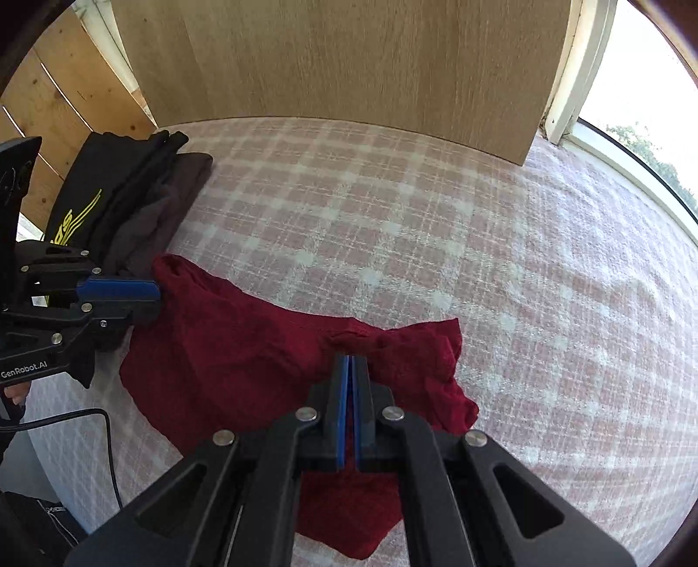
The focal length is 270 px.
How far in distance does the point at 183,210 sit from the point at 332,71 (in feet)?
0.663

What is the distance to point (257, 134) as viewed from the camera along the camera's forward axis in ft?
0.833

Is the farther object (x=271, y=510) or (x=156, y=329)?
(x=156, y=329)

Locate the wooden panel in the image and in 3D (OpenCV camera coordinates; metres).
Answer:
[349,65], at (0.000, -0.219, 0.192)

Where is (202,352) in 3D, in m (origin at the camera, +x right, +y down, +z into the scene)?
(-0.086, 0.036, 0.139)

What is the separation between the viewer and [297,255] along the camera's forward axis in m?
0.180

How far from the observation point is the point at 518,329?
0.467ft

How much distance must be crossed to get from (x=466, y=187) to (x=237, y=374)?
20.7cm

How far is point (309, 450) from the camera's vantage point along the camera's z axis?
0.065m

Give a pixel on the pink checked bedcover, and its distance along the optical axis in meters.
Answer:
[480, 240], 0.168 meters

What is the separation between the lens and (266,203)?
0.205 m

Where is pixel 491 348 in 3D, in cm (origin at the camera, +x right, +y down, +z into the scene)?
(8.5, 3.4, 14.1)

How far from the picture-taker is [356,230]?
0.182 metres

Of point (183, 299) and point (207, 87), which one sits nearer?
point (183, 299)

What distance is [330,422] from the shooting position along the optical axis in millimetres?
74

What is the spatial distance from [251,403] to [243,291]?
7.8cm

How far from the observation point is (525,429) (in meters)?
0.119

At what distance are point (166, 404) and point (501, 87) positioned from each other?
0.353 m

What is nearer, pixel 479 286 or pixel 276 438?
pixel 276 438
